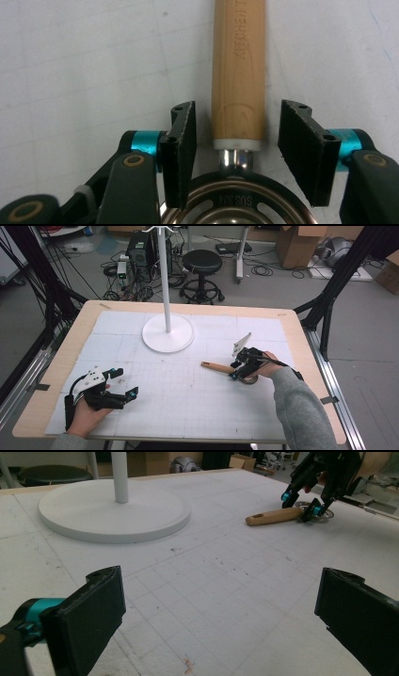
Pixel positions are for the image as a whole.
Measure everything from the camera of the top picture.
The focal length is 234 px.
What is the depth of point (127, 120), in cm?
11.4
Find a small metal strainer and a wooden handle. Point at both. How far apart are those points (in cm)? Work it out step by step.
Small metal strainer: at (236, 210), depth ≈ 8.1 cm
Wooden handle: at (238, 51), depth ≈ 9.8 cm
Offset across the image ≈ 6.0 cm
Depth offset = 9.8 − 8.1 = 1.7 cm
Straight-line distance = √(offset across the image² + depth offset²) = √(6.0² + 1.7²) = 6.2 cm
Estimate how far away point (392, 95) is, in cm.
11.1
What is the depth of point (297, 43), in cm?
11.7
